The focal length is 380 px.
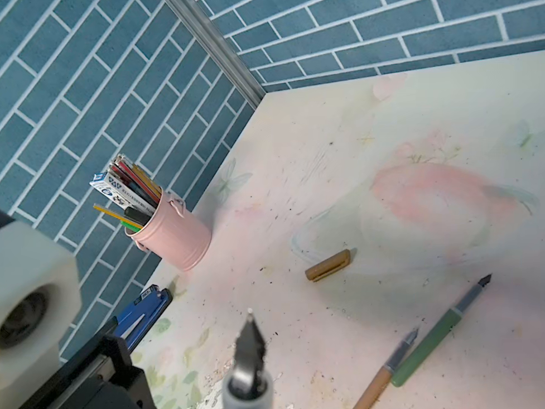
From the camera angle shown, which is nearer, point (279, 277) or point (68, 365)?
point (68, 365)

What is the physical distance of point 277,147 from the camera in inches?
26.94

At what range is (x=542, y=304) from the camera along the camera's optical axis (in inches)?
12.28

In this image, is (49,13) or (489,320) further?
(49,13)

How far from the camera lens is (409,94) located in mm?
549

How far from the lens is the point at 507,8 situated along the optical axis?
0.453 meters

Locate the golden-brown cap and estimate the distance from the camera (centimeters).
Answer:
(327, 264), 44.9 centimeters

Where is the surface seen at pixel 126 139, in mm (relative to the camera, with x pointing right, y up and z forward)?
(-278, 112, 705)

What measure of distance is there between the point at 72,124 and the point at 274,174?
363 millimetres

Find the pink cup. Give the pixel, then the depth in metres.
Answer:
(174, 240), 0.599 metres

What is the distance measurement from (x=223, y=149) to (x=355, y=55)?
0.337 m

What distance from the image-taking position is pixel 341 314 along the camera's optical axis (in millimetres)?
412

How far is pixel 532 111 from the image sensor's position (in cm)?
41.9

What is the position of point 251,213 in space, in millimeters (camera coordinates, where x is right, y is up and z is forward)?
(-37, -17, 618)

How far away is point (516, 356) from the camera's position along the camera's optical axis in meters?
0.300

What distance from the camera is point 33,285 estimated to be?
87 mm

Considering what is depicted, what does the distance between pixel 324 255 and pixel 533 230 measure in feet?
0.681

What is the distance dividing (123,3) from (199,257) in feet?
1.450

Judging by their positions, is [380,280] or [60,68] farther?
[60,68]
